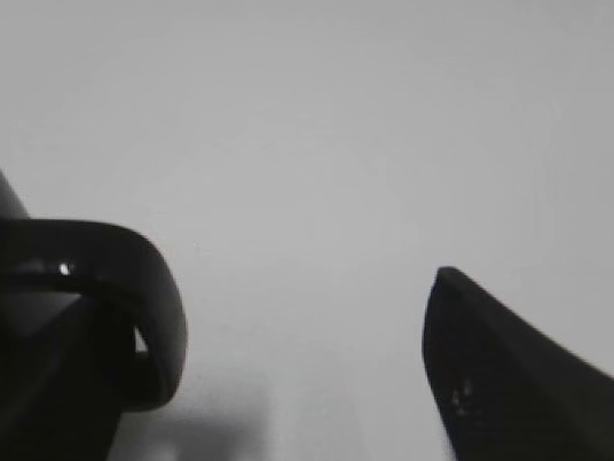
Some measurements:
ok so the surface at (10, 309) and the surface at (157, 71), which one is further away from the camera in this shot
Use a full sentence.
Given the surface at (10, 309) and the surface at (157, 71), the farther one from the lens is the surface at (157, 71).
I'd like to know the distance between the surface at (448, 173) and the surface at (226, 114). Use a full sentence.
In the real scene, the surface at (448, 173) and the surface at (226, 114) are separated by 8.9 centimetres, point to point.
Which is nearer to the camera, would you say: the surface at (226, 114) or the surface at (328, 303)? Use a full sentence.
Looking at the surface at (226, 114) and the surface at (328, 303), what sits nearer the lens is the surface at (328, 303).
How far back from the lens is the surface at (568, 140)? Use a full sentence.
In camera coordinates, the surface at (568, 140) has a depth of 22.3 centimetres.
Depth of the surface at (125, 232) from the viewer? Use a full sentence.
The range from the camera to the surface at (125, 232) is 9.2 centimetres.
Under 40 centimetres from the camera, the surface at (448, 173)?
yes
